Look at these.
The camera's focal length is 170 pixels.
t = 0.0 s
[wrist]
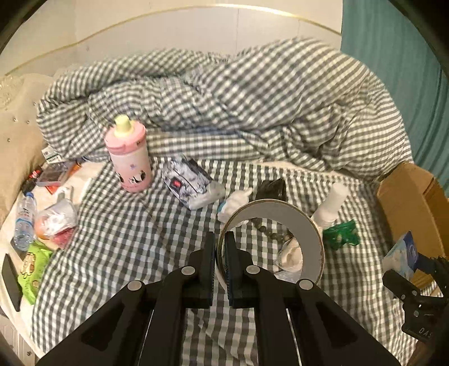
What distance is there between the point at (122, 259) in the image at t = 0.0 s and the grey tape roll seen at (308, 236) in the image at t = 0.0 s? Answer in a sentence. It's about 26.9 cm.
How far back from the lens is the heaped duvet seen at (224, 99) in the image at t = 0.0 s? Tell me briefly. Around 31.1 cm.
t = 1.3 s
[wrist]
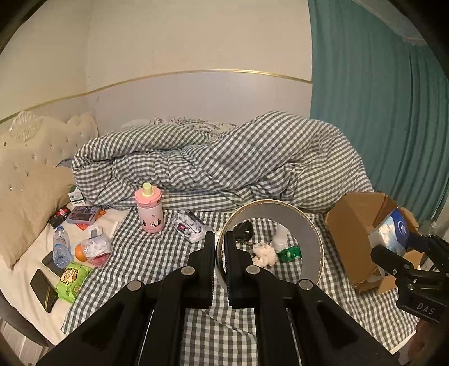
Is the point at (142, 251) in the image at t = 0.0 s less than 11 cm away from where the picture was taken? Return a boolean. False
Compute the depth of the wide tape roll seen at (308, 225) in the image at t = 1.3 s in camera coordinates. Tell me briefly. 12.5 cm from the camera.
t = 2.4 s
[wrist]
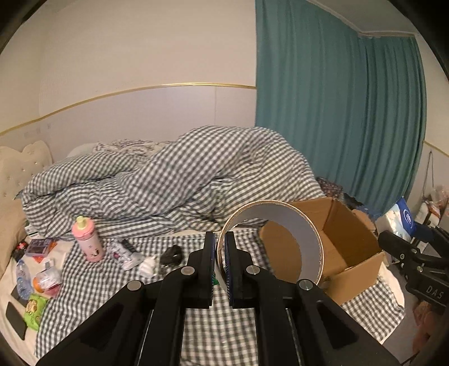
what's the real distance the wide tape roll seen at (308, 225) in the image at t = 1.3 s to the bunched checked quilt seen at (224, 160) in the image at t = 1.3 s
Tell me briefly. About 43.3 cm apart.
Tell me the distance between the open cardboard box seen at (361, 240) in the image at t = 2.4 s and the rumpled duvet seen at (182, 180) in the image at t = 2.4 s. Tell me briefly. Looks like 58.3 cm.
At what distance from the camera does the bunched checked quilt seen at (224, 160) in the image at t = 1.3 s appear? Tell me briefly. 53.6 cm.
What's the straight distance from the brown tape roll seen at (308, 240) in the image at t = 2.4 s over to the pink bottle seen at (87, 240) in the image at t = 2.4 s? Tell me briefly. Looks like 56.1 cm.
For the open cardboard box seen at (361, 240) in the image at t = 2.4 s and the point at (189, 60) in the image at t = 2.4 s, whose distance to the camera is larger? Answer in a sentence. The point at (189, 60) in the image at t = 2.4 s is farther.
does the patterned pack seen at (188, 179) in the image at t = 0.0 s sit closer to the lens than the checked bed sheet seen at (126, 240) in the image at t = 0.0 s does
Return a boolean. False
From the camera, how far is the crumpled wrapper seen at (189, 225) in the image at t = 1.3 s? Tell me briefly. Close to 51.3 cm.
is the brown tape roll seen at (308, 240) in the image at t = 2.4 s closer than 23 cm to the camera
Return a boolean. True
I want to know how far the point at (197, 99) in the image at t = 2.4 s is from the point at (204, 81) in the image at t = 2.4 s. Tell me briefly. Just about 15.3 cm.
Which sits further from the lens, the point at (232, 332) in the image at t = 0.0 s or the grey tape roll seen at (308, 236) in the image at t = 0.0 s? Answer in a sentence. The point at (232, 332) in the image at t = 0.0 s sits farther back.
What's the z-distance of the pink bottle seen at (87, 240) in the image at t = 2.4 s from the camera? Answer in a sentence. I'd estimate 40.5 cm.
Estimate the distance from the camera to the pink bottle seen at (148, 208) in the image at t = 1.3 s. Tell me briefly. Roughly 47.9 cm.
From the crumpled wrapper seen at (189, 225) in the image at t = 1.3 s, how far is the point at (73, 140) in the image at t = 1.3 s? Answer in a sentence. I get 134.0 cm.
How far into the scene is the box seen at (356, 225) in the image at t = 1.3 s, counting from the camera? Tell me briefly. Roughly 34.5 cm from the viewpoint.
